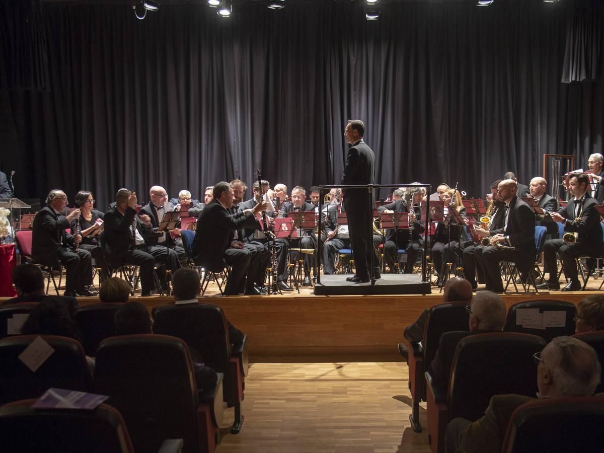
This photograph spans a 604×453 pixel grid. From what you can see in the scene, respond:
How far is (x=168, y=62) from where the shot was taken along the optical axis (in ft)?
34.4

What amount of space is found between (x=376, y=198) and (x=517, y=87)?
335 centimetres

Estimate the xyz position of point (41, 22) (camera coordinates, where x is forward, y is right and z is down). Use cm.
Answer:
(957, -443, -347)

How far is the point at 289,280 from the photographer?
7.47 m

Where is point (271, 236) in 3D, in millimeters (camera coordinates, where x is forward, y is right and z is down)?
(6657, -364, 124)

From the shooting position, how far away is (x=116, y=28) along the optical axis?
10423mm

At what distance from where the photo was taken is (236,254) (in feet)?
19.3

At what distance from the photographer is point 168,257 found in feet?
21.3

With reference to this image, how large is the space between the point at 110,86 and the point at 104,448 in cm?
997

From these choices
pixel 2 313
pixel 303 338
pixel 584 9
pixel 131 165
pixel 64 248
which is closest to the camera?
pixel 2 313

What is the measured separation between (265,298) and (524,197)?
11.5ft

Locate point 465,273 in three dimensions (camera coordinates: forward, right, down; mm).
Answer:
(6329, 1888, 538)

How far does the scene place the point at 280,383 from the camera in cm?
448

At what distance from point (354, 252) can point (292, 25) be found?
6372mm

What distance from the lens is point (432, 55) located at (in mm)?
10327

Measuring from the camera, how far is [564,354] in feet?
5.99

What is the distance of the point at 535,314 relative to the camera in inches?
122

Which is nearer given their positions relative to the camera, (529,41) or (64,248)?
(64,248)

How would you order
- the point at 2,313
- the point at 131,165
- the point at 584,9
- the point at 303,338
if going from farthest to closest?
the point at 131,165 → the point at 584,9 → the point at 303,338 → the point at 2,313

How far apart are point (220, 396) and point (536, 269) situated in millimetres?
5445

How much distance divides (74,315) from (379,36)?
861 cm

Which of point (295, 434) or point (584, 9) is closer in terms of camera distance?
point (295, 434)
